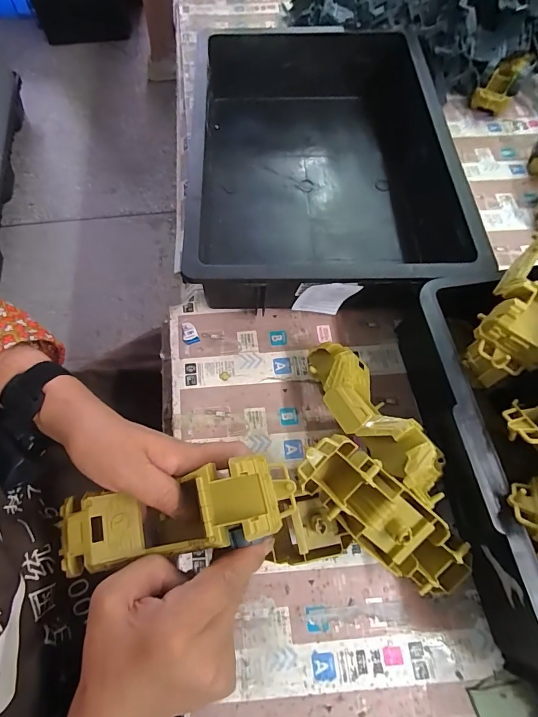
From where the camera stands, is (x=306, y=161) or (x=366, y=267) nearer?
(x=366, y=267)

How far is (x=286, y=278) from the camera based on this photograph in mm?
377

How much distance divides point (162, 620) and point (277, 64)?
0.725m

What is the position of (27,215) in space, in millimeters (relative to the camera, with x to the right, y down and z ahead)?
(-977, -574, 1420)

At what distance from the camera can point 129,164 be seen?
61.83 inches

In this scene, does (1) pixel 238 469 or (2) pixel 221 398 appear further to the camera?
(2) pixel 221 398

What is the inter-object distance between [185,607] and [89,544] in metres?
0.085

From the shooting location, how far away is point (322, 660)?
334mm

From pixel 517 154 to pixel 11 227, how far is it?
5.217ft

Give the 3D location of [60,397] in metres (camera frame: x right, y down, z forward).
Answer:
(-0.158, 0.030, 0.266)

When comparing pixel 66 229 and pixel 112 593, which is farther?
pixel 66 229

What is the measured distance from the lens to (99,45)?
1.952 metres

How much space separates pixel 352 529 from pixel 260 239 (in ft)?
1.200

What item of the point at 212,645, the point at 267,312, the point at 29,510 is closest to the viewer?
the point at 212,645

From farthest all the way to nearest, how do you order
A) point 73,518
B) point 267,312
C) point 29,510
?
point 267,312, point 29,510, point 73,518

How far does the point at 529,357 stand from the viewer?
0.322 meters

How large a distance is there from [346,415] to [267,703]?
255 mm

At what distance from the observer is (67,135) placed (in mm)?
1622

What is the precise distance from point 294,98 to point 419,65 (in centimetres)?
19.2

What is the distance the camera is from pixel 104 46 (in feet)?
6.430

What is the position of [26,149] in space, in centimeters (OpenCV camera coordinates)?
(-107.2, -91.5, 155.7)

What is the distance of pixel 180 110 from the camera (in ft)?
2.119

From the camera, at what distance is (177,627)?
0.648ft
